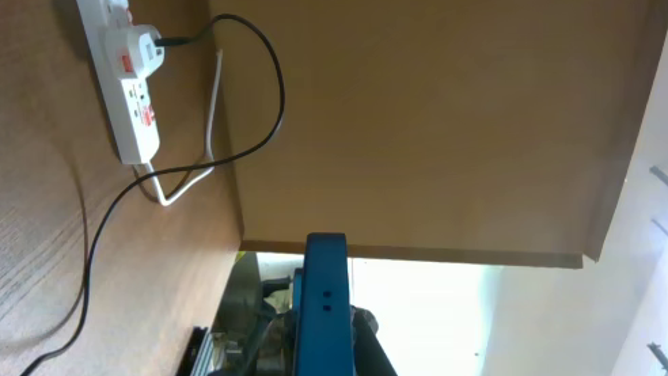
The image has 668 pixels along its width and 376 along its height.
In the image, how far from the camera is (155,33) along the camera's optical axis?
460mm

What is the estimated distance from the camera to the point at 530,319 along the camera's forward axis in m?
3.219

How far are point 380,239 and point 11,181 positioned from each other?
796mm

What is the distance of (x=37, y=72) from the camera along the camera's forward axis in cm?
36.3

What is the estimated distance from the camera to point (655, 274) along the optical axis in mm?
2893

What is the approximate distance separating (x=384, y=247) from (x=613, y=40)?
0.605m

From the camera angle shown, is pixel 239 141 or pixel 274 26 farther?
pixel 239 141

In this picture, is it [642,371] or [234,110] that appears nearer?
[234,110]

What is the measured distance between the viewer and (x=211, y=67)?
32.00 inches

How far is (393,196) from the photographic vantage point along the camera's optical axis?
0.969 m

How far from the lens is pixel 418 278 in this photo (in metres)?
3.153

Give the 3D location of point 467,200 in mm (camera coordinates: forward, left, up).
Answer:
(953, -287, -26)

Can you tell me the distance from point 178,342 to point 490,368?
3.412m

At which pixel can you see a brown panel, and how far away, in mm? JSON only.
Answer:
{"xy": [433, 86], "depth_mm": 835}

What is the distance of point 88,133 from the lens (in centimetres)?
43.7

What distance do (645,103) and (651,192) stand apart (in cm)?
225.9

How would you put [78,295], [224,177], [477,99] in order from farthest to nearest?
[224,177], [477,99], [78,295]

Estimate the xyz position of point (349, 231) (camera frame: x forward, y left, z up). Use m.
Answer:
(1.032, -0.036, -0.101)
